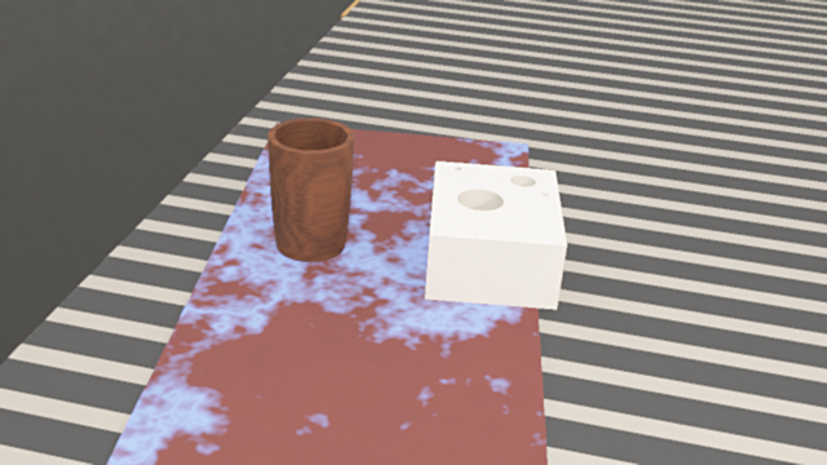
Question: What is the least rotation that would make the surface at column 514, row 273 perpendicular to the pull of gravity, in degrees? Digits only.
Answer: 90

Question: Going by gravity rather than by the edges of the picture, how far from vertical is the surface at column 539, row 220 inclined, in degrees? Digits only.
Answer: 90

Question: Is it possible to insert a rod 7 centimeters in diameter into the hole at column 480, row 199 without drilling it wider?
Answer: No

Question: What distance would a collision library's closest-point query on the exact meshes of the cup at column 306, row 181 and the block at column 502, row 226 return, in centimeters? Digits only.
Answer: 6

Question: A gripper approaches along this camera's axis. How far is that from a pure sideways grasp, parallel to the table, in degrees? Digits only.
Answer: 30

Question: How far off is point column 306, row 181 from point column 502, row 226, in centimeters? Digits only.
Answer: 13

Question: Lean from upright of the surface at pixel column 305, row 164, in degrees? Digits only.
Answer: 0

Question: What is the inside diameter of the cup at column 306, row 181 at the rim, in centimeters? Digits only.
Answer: 5

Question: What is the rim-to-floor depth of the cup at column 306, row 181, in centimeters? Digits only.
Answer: 8

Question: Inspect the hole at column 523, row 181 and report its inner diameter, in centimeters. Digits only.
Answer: 2

